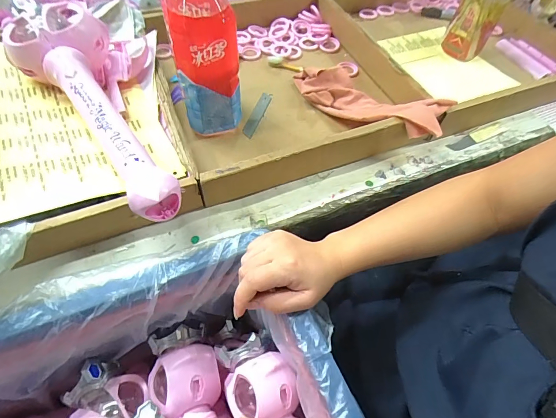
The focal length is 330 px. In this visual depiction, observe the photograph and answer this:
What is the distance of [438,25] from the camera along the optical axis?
67.5 centimetres

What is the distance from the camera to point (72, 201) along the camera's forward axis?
34.2cm

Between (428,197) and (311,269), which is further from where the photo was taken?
(428,197)

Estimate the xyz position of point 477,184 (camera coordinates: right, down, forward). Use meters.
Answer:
(0.209, -0.026, 0.348)

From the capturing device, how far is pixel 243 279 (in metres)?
0.311

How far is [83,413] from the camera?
0.373 meters

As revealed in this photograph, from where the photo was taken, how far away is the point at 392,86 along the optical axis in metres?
0.551

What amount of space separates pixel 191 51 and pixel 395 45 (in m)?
0.436

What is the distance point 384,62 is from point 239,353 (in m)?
0.502

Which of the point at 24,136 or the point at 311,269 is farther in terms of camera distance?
the point at 24,136

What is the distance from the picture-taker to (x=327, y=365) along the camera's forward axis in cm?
30.9

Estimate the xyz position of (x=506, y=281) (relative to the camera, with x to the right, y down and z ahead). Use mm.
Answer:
(240, 76, 348)

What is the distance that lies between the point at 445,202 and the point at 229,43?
11.62 inches

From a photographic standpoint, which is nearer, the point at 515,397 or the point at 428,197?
the point at 515,397

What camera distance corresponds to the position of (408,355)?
1.289 feet

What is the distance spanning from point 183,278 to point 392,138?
0.328m

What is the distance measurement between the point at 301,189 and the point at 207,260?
15.9 centimetres

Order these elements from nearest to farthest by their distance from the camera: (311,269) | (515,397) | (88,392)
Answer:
(515,397), (311,269), (88,392)

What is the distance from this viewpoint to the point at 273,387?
0.368m

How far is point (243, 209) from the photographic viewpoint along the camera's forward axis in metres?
0.418

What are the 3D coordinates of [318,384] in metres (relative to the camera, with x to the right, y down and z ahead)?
(0.037, 0.160, 0.303)

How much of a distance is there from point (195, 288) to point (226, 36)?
0.279 m

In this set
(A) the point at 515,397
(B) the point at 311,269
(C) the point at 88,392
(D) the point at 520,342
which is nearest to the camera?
(A) the point at 515,397
